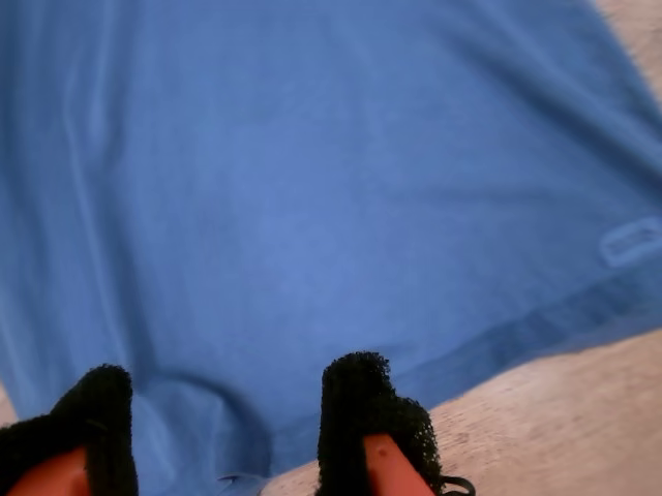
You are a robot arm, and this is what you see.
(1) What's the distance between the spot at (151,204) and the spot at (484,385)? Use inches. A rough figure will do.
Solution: 10 in
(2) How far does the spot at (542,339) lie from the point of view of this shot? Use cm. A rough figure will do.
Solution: 21 cm
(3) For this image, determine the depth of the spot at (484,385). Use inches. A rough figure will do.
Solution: 8 in
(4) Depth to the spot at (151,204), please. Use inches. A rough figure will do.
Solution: 10 in
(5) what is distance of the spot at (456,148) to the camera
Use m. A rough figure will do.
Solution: 0.22 m
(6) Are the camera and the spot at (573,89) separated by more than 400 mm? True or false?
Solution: False
